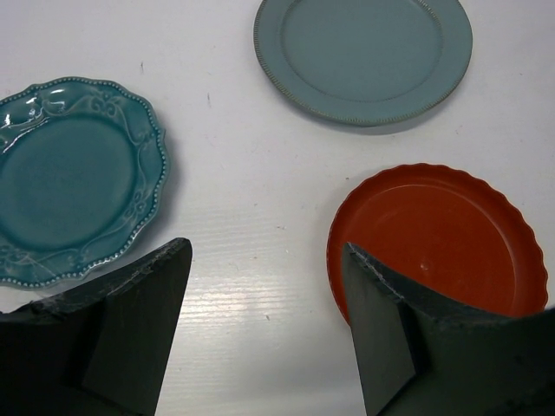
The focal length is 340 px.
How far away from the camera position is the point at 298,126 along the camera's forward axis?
330mm

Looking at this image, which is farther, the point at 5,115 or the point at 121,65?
the point at 121,65

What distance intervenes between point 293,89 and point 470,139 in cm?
17.5

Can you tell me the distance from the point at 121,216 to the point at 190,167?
7.4 cm

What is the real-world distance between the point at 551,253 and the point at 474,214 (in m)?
0.069

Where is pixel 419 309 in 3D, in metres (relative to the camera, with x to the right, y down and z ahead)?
(0.031, 0.021, 0.074)

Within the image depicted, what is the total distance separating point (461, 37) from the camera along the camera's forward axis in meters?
0.341

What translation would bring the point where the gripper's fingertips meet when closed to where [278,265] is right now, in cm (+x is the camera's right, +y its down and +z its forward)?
(0.7, 2.9, 13.8)

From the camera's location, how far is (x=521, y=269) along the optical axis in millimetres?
274

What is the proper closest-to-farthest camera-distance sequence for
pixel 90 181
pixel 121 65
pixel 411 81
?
pixel 90 181
pixel 411 81
pixel 121 65

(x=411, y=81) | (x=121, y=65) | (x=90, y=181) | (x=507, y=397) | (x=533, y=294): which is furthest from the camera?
(x=121, y=65)

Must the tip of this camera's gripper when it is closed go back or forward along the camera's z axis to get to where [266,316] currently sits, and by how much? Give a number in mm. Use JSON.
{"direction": "forward", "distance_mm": 125}

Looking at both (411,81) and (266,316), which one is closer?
(266,316)

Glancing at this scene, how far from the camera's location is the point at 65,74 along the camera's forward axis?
0.358 m

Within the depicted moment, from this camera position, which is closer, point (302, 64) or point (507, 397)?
point (507, 397)

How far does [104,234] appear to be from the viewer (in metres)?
0.288

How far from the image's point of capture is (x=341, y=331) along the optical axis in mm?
269

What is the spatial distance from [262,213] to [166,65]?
0.644ft

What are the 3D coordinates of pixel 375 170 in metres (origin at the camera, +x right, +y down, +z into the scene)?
(0.090, -0.038, 0.313)

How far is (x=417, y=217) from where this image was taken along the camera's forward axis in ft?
0.966

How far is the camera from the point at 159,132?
11.98 inches

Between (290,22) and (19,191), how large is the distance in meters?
0.315

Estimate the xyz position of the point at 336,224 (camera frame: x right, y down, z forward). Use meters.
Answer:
(0.050, 0.011, 0.286)

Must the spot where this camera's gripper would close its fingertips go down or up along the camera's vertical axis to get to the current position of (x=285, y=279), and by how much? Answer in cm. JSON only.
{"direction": "down", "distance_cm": 4.0}

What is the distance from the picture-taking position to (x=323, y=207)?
30.3 centimetres

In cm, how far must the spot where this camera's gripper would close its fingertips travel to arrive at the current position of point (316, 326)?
14.8

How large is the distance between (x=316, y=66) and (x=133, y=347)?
1.047 feet
